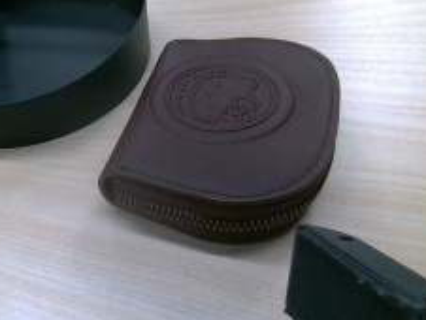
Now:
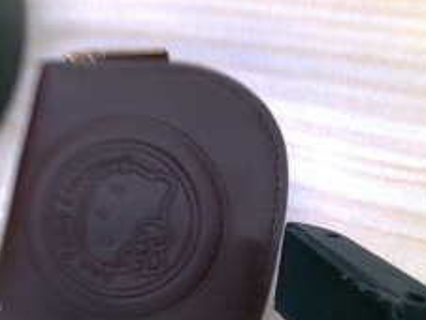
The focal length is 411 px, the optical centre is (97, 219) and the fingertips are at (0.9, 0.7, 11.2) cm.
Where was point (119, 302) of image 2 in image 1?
[218, 134]
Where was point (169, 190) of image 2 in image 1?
[253, 83]
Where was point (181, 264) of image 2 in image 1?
[265, 117]
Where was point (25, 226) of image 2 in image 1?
[150, 103]
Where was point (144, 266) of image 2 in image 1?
[237, 118]
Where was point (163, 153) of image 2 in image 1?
[249, 68]
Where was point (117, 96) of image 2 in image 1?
[217, 48]
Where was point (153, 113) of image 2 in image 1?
[242, 54]
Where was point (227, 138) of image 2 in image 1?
[295, 63]
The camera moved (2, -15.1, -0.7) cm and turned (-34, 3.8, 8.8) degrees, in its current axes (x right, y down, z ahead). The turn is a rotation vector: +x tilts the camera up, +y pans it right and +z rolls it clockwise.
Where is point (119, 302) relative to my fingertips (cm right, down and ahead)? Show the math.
In image 1: (218, 134)
Lens distortion: small
Without the rotation = (218, 134) rotated by (34, -3.8, -8.8) degrees = (188, -222)
Disparity in y = -222 − 302 = -524 px
Pixels from centre = -222 − 219 = -441 px
Depth = (focal length × move down − pixels from centre × move ahead) ÷ disparity = (411 × (-15.1) − (-441) × (-0.7)) ÷ (-524) = (-6206.1 − 308.7) ÷ (-524) = -6514.8 ÷ (-524) = 12.4 cm
Right of the camera = (x − centre x) × depth ÷ focal length = (119 − 97) × 12.4 ÷ 411 = 0.7 cm
Down from the camera = (y − centre y) × depth ÷ focal length = (302 − 219) × 12.4 ÷ 411 = 2.5 cm
From the fingertips = (right, down, depth) − fingertips = (0.7, 2.5, 12.4) − (0.9, 0.7, 11.2) = (-0.2, 1.8, 1.2) cm
Would closing now pinch that exact spot? no
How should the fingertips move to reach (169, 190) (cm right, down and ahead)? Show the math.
In image 1: (253, 83)
Lens distortion: small
Without the rotation = (253, 83) rotated by (34, -3.8, -8.8) degrees = (241, -341)
Disparity in y = -341 − 190 = -531 px
Pixels from centre = -341 − 219 = -560 px
Depth = (focal length × move down − pixels from centre × move ahead) ÷ disparity = (411 × (-15.1) − (-560) × (-0.7)) ÷ (-531) = (-6206.1 − 392) ÷ (-531) = -6598.1 ÷ (-531) = 12.4 cm
Right of the camera = (x − centre x) × depth ÷ focal length = (169 − 97) × 12.4 ÷ 411 = 2.2 cm
Down from the camera = (y − centre y) × depth ÷ focal length = (190 − 219) × 12.4 ÷ 411 = -0.9 cm
From the fingertips = (right, down, depth) − fingertips = (2.2, -0.9, 12.4) − (0.9, 0.7, 11.2) = (1.3, -1.6, 1.2) cm
Would closing now pinch that exact spot? no
